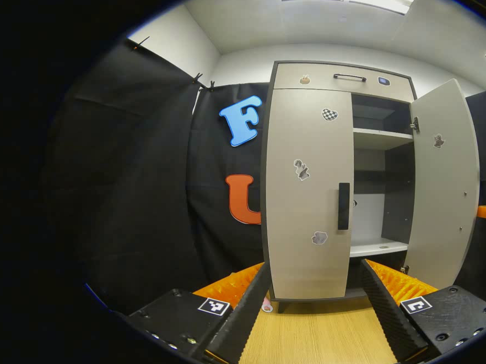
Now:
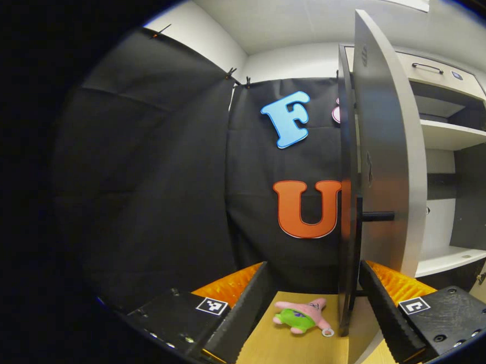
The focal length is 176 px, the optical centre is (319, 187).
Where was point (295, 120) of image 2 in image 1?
[247, 122]
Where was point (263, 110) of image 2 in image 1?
[221, 113]
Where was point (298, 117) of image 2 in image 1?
[250, 119]
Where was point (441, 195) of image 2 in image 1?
[372, 190]
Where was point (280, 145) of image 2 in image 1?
[233, 143]
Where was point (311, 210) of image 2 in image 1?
[256, 199]
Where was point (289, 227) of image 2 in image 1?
[238, 214]
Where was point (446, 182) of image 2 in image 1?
[375, 179]
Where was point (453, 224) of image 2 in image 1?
[383, 218]
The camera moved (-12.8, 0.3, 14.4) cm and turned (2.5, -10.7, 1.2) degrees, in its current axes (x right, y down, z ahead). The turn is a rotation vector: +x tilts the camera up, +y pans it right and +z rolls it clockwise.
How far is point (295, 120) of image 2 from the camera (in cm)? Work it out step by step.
Match in image 1: (247, 122)
Lens distortion: too large to triangulate
Depth by eye ≈ 82.8 cm
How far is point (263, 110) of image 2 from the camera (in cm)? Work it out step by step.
Match in image 1: (221, 113)
Lens distortion: too large to triangulate
Depth by eye ≈ 81.3 cm
